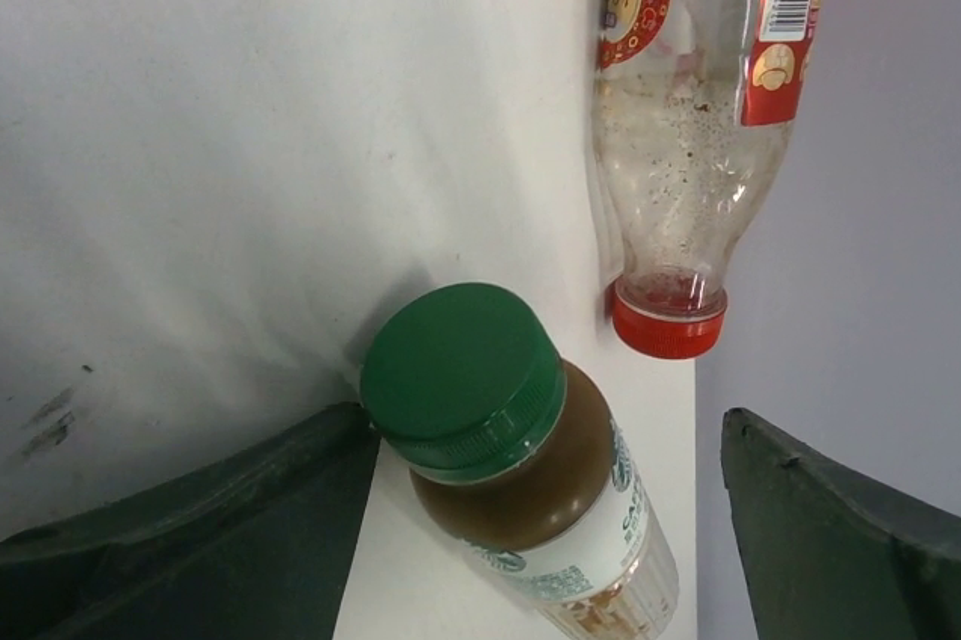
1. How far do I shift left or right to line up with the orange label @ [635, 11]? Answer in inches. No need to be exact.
right 1 inch
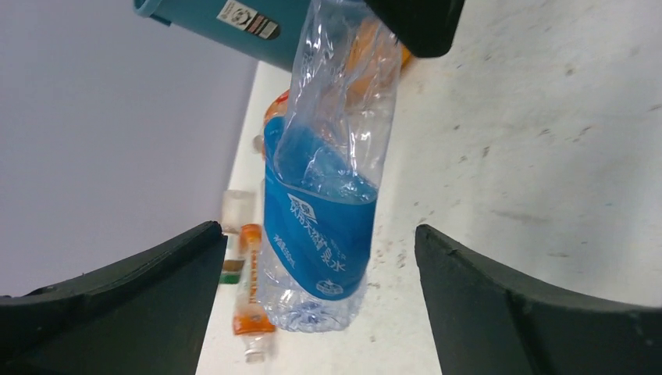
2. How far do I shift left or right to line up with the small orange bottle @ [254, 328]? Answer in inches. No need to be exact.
left 4 inches
